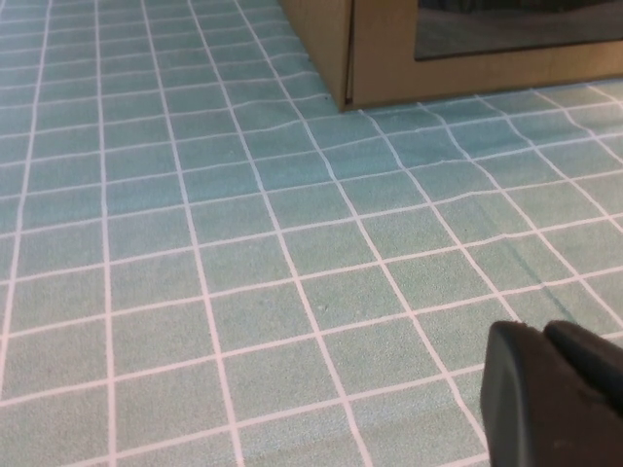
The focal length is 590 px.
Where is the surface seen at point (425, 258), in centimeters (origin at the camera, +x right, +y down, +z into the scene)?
(6.5, 0.9, 31.8)

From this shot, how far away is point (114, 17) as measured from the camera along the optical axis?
0.576 metres

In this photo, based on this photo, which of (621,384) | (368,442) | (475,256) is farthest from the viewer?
(475,256)

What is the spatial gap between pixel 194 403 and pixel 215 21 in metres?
0.422

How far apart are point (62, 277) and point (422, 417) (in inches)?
7.56

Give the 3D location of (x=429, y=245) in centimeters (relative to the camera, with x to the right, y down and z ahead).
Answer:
(6.9, 0.2, 32.7)

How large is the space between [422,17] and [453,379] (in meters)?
0.258

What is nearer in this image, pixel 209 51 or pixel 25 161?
pixel 25 161

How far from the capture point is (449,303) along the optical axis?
0.294 meters

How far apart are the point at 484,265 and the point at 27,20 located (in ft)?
1.626

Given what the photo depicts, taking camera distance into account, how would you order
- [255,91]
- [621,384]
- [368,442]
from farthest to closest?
[255,91], [368,442], [621,384]

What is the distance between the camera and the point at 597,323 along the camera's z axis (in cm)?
28.6

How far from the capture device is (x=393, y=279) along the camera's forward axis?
30.6 centimetres

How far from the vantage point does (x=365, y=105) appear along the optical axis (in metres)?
0.433

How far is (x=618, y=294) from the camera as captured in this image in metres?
0.300

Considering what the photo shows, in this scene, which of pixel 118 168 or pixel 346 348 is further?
pixel 118 168

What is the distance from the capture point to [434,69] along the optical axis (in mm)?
426

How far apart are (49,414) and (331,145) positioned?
242 mm

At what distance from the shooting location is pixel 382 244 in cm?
32.6

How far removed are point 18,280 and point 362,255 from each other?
0.179 meters

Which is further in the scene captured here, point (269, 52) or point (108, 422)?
point (269, 52)

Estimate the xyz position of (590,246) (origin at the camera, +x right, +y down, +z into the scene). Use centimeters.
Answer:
(15.7, 0.3, 32.7)

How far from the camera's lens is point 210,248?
0.324m
